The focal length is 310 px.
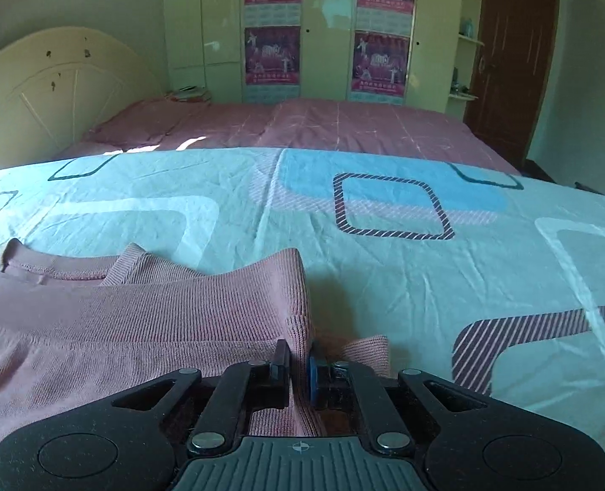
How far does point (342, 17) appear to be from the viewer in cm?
173.7

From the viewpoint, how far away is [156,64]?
1.842 metres

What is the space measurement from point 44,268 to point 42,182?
0.250 metres

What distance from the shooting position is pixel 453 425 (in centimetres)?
5.5

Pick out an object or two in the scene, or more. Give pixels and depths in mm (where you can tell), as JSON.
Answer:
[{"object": "pink cover", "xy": [301, 125], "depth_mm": 1183}, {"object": "cream headboard", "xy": [48, 96]}]

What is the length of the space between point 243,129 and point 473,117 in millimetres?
2276

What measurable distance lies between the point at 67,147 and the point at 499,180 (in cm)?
161.5

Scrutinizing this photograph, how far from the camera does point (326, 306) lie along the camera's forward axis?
0.642 feet

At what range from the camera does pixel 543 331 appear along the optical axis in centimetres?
17.4

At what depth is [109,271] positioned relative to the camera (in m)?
0.206

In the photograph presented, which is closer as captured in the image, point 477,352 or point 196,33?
point 477,352

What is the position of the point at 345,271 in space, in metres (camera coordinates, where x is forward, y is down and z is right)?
(0.221, 0.018, 0.031)

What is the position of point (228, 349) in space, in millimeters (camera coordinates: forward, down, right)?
(139, 48, -35)

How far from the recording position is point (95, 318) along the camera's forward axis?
15.0cm

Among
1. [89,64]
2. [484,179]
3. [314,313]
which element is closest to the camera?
[314,313]

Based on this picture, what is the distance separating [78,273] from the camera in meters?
0.208

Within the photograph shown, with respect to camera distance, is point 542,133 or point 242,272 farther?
point 542,133

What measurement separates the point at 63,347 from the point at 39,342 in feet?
0.077
